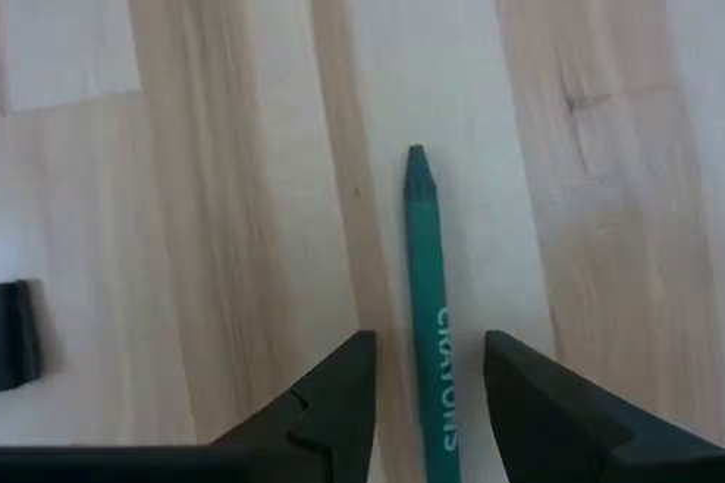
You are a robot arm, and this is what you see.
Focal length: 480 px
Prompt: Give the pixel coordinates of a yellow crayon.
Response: No yellow crayon visible.

